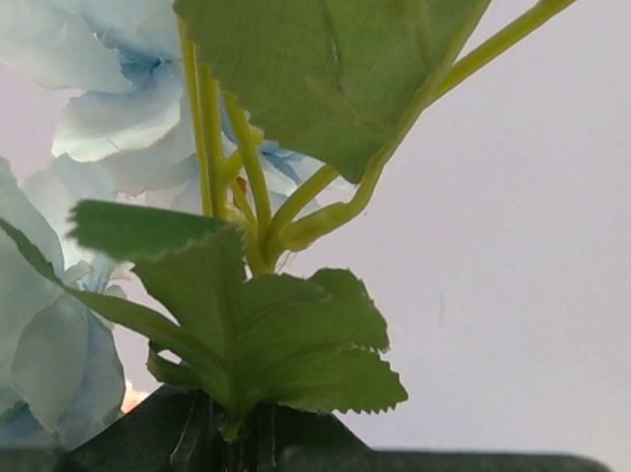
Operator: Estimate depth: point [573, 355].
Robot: ~49.1 cm
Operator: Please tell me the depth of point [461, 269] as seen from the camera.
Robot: ~42.1 cm
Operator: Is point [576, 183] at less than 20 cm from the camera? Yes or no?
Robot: no
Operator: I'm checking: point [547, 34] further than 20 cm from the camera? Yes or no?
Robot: yes
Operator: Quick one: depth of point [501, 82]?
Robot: ~39.9 cm
